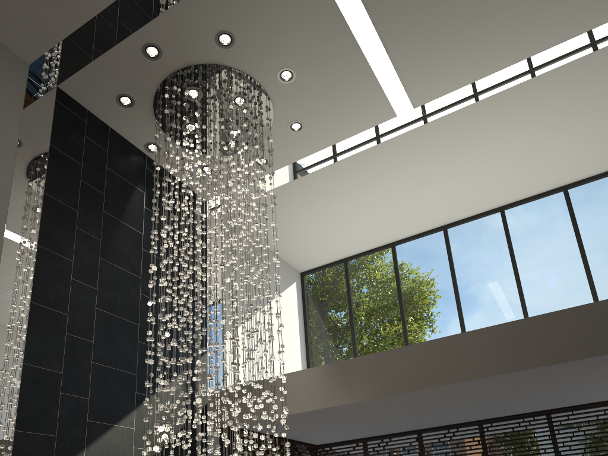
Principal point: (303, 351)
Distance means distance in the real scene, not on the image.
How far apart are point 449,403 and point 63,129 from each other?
5025mm

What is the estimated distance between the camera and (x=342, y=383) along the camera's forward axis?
5.67 meters

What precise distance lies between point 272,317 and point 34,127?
4.12 m

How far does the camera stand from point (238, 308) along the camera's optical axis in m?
7.23

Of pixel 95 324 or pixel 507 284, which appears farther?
pixel 507 284

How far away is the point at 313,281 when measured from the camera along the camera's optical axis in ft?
29.9

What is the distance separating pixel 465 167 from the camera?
22.3 feet

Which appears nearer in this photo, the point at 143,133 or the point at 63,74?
the point at 63,74

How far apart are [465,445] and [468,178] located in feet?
12.0

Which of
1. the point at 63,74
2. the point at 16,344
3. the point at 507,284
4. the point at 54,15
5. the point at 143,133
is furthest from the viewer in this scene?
the point at 507,284

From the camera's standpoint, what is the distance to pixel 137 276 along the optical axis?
5601mm

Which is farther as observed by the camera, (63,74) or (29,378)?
(63,74)

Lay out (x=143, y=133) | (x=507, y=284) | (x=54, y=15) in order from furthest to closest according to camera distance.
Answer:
(x=507, y=284) > (x=143, y=133) > (x=54, y=15)

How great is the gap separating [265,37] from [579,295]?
5056mm

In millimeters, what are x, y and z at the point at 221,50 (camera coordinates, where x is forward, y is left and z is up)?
(4936, 793, 2895)

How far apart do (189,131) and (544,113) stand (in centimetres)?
409

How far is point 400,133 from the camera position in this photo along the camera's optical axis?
6.13 metres

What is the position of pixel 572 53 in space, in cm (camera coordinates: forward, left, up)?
(523, -274, 304)

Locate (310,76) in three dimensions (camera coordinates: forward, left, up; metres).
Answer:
(5.29, -0.07, 2.83)

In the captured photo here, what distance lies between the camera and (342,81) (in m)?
5.36

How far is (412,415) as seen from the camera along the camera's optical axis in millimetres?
6403

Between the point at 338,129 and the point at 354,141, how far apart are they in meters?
0.29

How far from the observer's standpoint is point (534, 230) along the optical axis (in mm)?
7398
